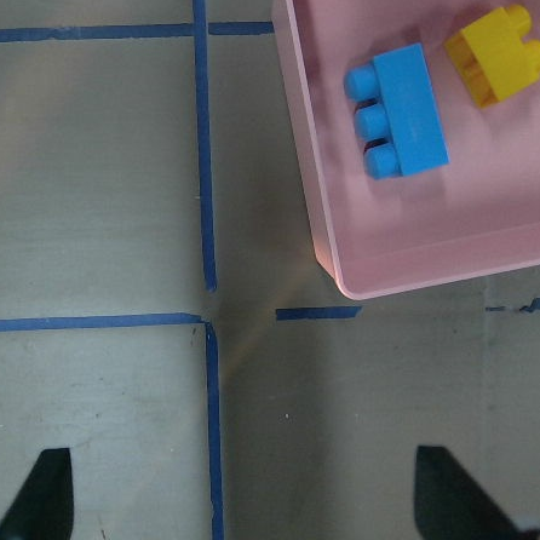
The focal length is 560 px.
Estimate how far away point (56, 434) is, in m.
0.490
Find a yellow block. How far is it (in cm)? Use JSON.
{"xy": [492, 58], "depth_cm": 42.8}
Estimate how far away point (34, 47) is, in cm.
45.5
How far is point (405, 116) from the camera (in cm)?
43.3
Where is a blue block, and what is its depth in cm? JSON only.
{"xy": [397, 119], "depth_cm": 43.3}
